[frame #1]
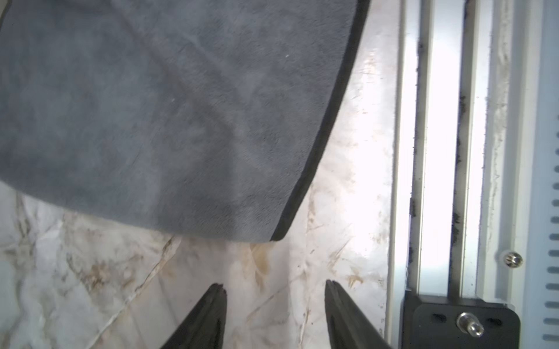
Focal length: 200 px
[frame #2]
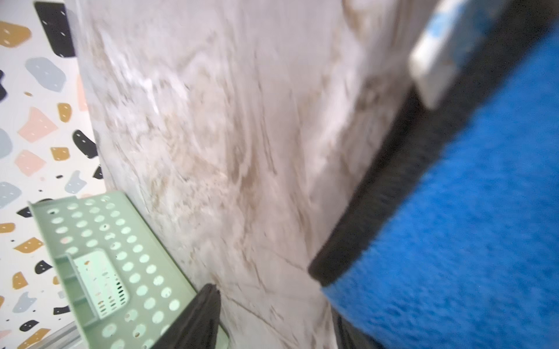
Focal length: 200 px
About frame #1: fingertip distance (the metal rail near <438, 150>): 6 inches
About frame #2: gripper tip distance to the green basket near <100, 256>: 8 inches
